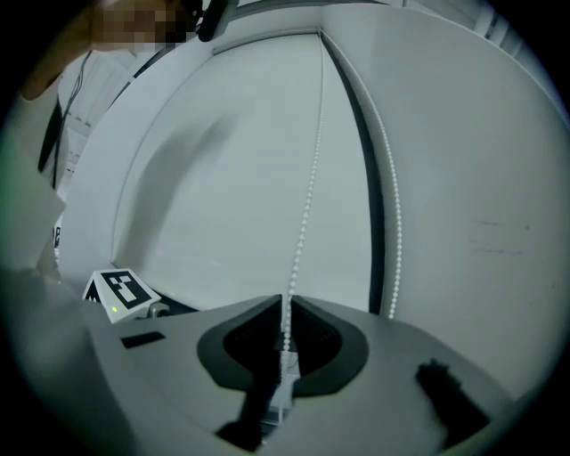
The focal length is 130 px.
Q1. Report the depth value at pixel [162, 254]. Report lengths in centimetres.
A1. ~15.3 cm.

